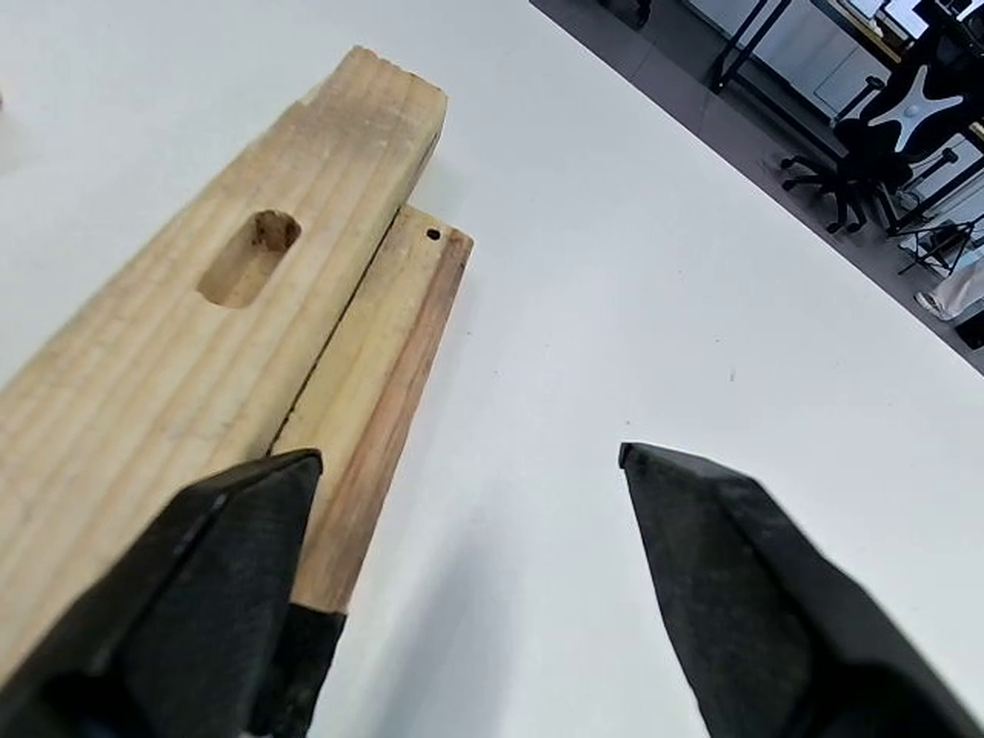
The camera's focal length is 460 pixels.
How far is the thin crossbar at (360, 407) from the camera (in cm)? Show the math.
Physical size ~ 2.7 cm
Endpoints: (305, 388), (409, 424)
Size in the image = sqrt((409 - 305)**2 + (424 - 388)**2) = 110 px
Depth = focal length * physical size / size in the image = 460 * 2.7 / 110 = 11.3 cm
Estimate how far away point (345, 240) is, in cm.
13.3
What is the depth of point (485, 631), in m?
0.12
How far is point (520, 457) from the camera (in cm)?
15.2
